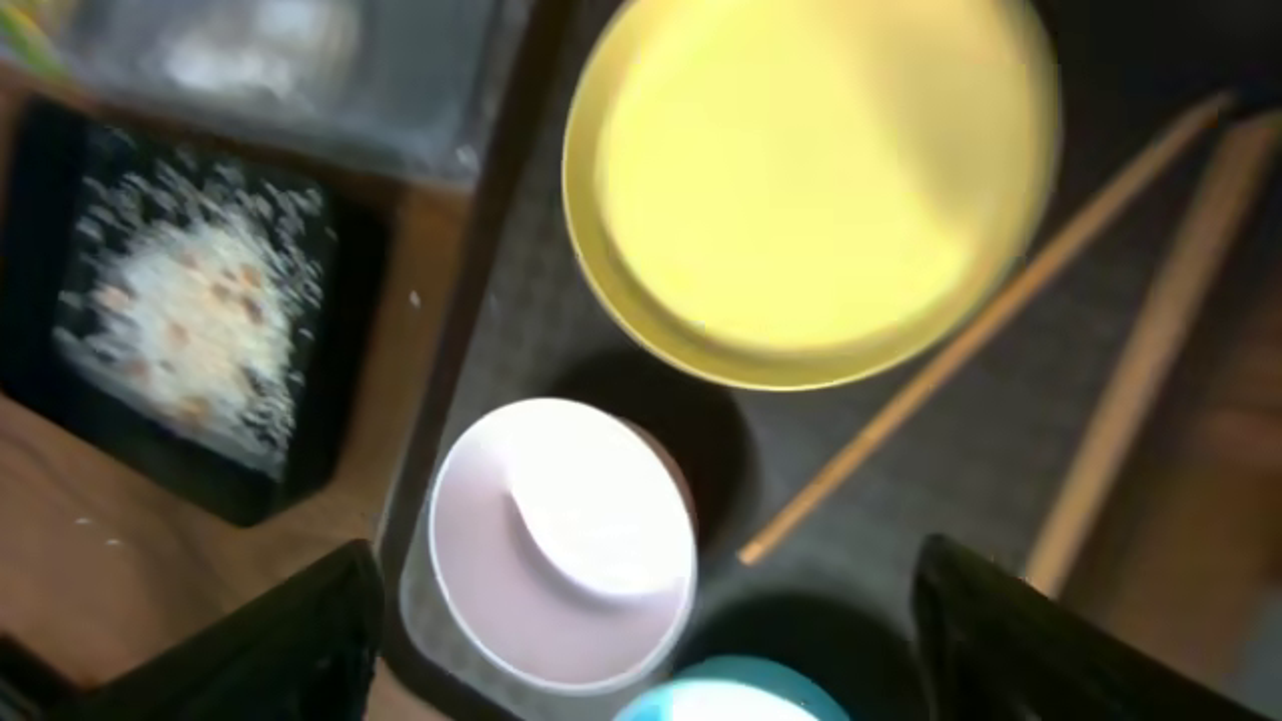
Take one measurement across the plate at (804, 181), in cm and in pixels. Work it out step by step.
Physical size ≈ 19.1 cm
Opposite edges: (563, 195), (1050, 195)
Apparent size = 1050 - 563 = 487 px
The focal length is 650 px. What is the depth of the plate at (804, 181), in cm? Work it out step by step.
Depth = focal length × physical size / apparent size = 650 × 19.1 / 487 = 25.5 cm
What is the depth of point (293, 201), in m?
0.361
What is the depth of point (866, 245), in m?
0.258
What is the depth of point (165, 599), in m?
0.412
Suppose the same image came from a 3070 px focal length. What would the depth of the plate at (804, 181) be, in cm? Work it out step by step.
Depth = focal length × physical size / apparent size = 3070 × 19.1 / 487 = 120.4 cm
